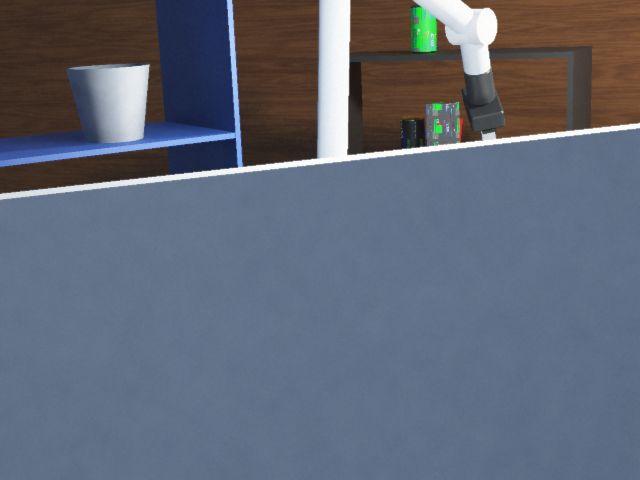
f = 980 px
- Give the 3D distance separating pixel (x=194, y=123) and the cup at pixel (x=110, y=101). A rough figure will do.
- 6 inches
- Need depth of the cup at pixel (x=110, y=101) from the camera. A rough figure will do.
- 39 inches
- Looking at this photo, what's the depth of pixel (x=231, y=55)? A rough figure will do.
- 40 inches
